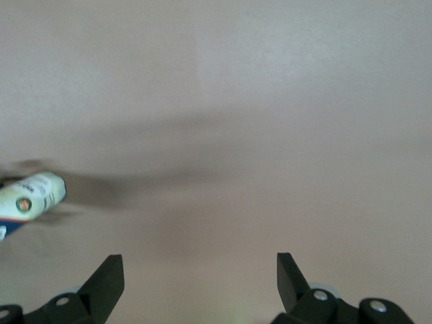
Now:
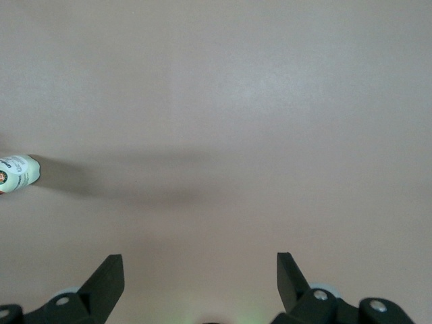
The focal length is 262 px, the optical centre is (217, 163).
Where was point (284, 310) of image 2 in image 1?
on the gripper
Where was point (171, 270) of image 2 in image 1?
[219, 279]
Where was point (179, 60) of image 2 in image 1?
[205, 41]
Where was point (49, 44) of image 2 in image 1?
[51, 42]
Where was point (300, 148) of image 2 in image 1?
[363, 133]
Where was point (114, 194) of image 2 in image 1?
[148, 205]
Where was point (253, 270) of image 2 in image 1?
[311, 274]
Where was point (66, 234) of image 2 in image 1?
[103, 250]
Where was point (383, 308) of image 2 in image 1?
on the gripper
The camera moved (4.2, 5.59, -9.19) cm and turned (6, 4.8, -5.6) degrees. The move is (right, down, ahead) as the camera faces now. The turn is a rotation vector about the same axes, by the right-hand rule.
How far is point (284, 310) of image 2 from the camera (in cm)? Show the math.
Match in image 1: it moves with the camera, so can't triangulate
Depth ≈ 67.1 cm
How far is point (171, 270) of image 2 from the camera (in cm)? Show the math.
Match in image 1: (219, 279)
Lens distortion: small
Without the rotation = (219, 279) rotated by (-6, -4.8, 5.6) degrees = (183, 313)
Parallax in y = 313 - 270 = 43 px
Pixels from centre = 313 - 163 = 150 px
Depth = (focal length · move down - pixels from centre · move ahead) / parallax = (262 · 5.59 - 150 · (-9.19)) / 43 = (1464.58 - (-1378.5)) / 43 = 2843.08 / 43 = 66.1 cm
